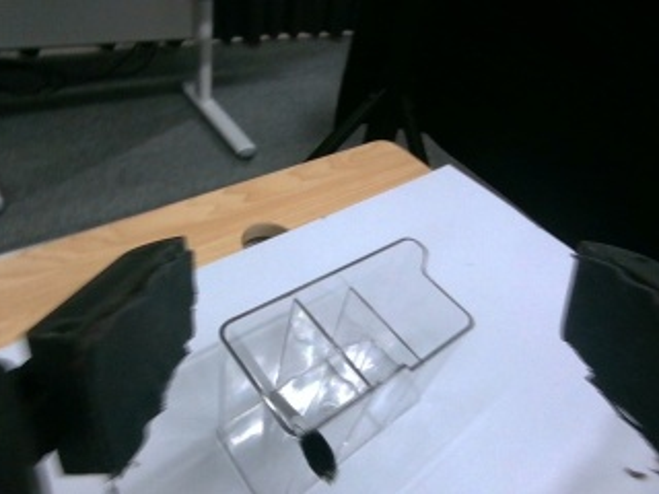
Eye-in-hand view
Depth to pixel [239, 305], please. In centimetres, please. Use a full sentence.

The distance between the lens and pixel [239, 305] is 32.5 cm.

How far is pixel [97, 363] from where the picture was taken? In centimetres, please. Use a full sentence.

Pixel [97, 363] is at a depth of 6.2 cm.

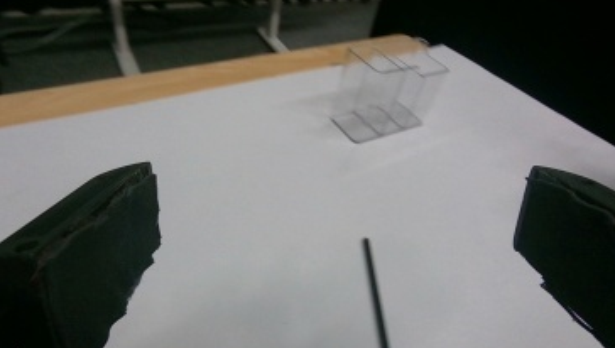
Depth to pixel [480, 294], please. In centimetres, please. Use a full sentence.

The distance between the lens and pixel [480, 294] is 33.5 cm.

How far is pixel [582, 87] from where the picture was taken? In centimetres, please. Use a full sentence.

Pixel [582, 87] is at a depth of 113.7 cm.

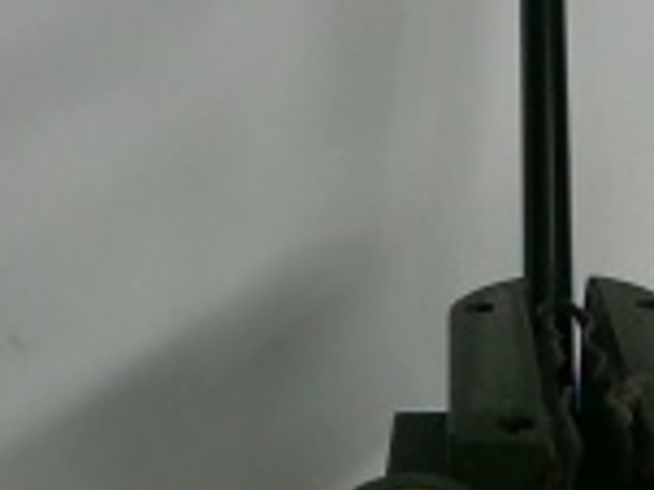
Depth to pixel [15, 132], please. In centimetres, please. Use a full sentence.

The distance between the lens and pixel [15, 132] is 15.1 cm.

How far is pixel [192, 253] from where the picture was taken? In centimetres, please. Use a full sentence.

Pixel [192, 253] is at a depth of 14.9 cm.

